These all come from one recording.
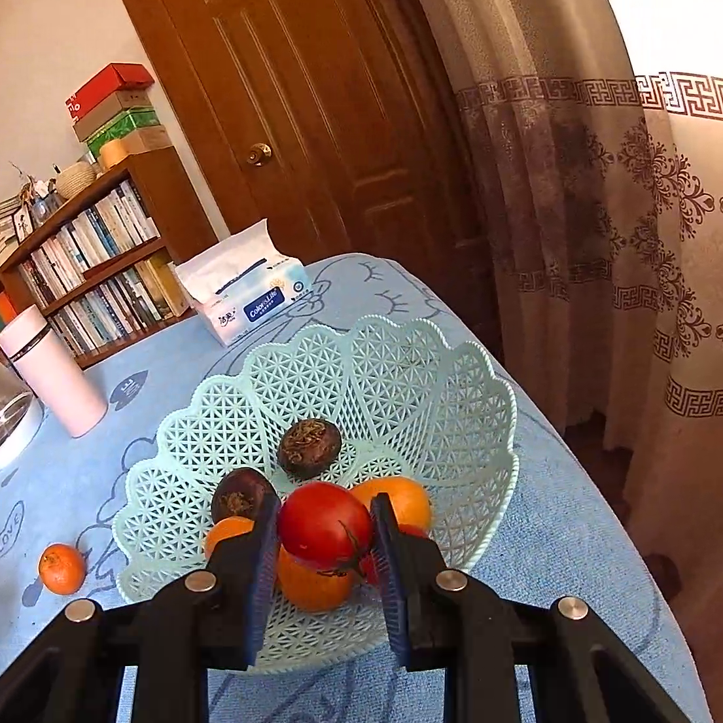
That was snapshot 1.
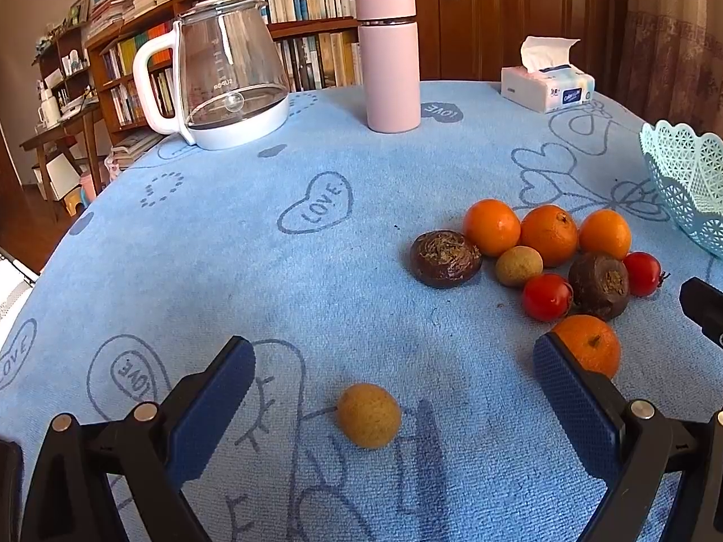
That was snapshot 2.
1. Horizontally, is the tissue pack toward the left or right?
right
